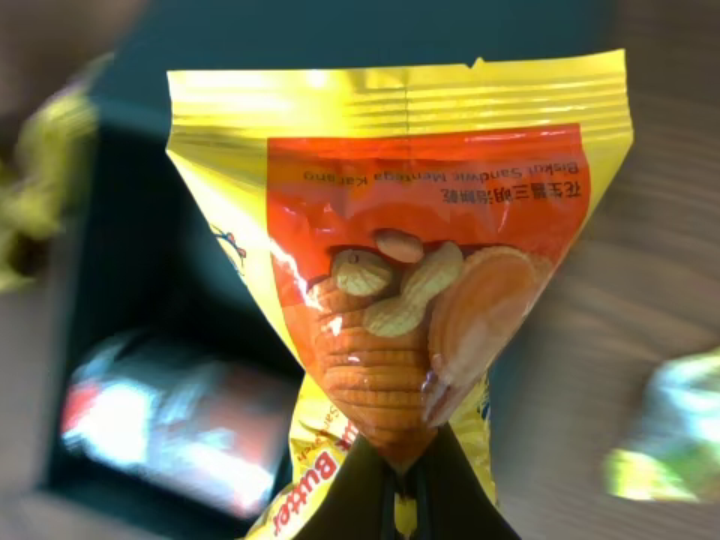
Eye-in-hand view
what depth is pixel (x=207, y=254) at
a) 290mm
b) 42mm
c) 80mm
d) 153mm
a)
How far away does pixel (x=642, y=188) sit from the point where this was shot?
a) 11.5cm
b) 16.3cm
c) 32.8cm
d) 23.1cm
d)
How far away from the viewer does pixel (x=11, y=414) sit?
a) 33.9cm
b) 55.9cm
a)
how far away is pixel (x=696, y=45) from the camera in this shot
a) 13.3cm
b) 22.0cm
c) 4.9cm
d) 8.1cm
b)
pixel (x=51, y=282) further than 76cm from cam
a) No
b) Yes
a)
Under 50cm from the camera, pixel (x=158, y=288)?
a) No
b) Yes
b)
